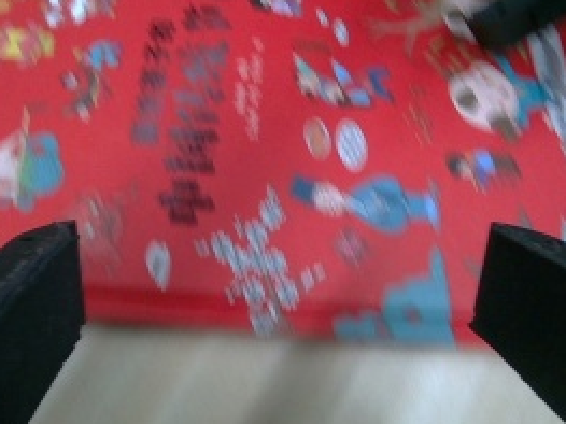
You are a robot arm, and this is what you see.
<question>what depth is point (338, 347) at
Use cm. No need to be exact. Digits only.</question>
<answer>15</answer>
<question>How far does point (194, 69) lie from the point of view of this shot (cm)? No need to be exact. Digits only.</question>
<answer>17</answer>
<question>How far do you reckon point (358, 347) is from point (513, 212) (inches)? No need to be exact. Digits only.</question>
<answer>3</answer>
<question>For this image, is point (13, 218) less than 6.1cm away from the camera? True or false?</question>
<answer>false</answer>
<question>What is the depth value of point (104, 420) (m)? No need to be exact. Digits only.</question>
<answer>0.14</answer>
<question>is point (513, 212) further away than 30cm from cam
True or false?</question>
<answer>false</answer>
